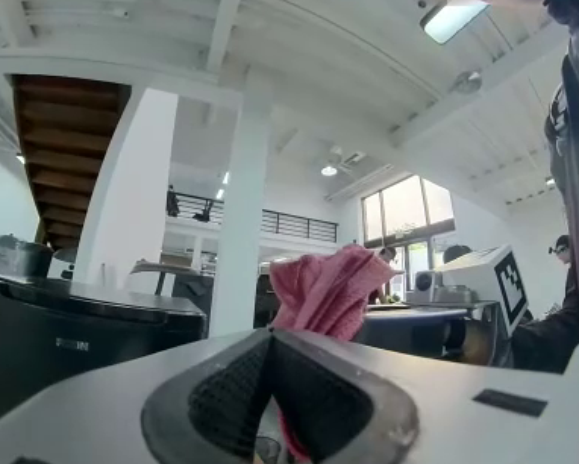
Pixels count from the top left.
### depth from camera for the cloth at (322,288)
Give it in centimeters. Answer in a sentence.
The cloth at (322,288) has a depth from the camera of 13.2 cm.

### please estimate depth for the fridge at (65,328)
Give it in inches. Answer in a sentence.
Relative to the camera, the fridge at (65,328) sits at a depth of 9.8 in.

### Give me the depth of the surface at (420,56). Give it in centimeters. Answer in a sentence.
The surface at (420,56) lies at roughly 136.8 cm from the camera.

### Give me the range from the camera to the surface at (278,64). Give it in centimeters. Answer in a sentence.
The surface at (278,64) lies at roughly 156.0 cm from the camera.

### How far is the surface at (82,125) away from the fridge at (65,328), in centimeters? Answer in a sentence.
The surface at (82,125) and the fridge at (65,328) sit about 246.5 cm from each other.

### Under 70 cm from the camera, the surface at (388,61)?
no

